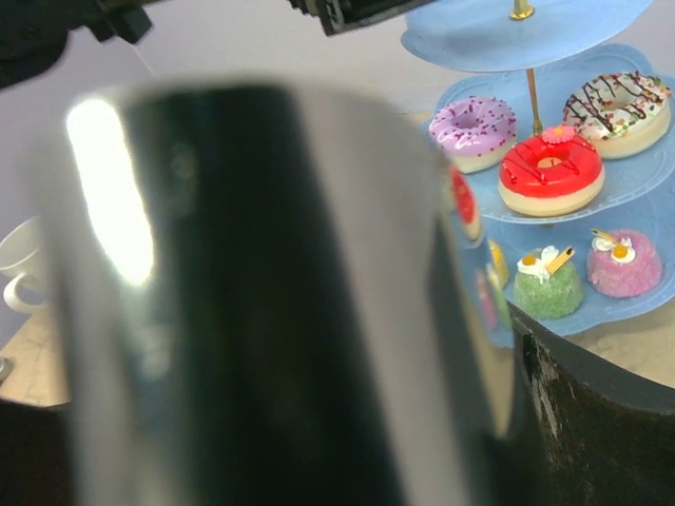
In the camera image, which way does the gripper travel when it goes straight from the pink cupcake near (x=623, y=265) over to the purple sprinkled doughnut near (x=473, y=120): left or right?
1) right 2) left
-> 2)
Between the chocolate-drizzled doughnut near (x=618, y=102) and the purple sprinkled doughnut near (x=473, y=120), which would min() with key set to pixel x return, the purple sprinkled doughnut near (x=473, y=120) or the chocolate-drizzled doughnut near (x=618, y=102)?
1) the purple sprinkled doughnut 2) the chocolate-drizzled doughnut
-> 1)
